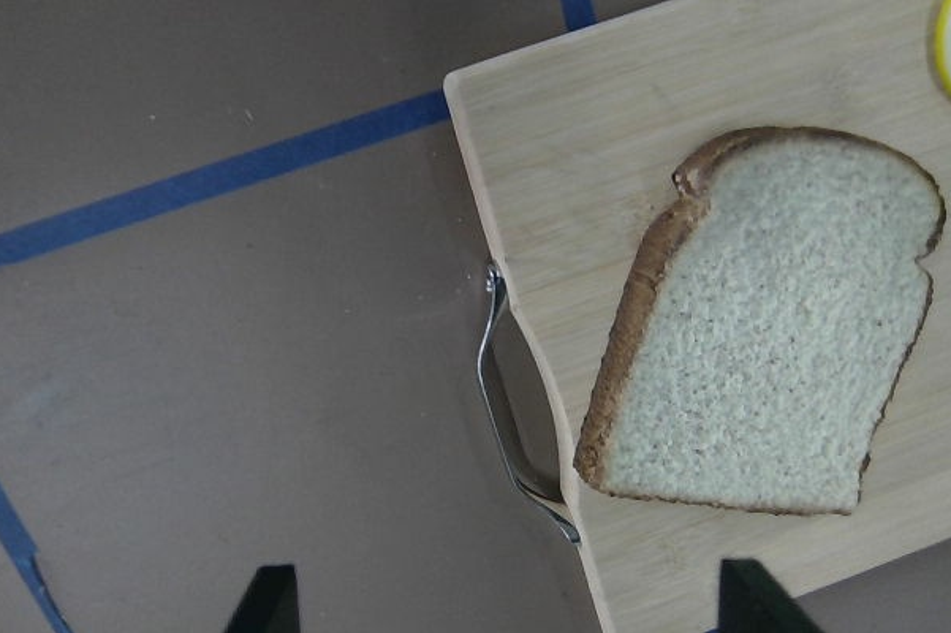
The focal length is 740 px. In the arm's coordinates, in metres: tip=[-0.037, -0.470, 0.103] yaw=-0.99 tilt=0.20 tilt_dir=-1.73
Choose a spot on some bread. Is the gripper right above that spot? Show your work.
Bread: at (779, 291)
Going straight down, the gripper lands at: (437, 405)
Gap right in the picture ≈ 0.110 m
Gap up in the picture ≈ 0.042 m
Picture right, in the arm's axes = (cos(yaw), sin(yaw)) = (cos(-0.99), sin(-0.99)) = (0.549, -0.836)
Picture up, in the arm's axes = (-sin(yaw), cos(yaw)) = (0.836, 0.549)
Move = gap right × picture right + gap up × picture up = 0.110 × (0.549, -0.836) + 0.042 × (0.836, 0.549) = (0.096, -0.069) m
Target = tip + move = (-0.037, -0.470) + (0.096, -0.069) = (0.059, -0.539) m
Distance to move = √(0.096² + (-0.069)²) = 0.118 m
Lined up (within 0.02 m)? 0.118 ≥ 0.02, so no
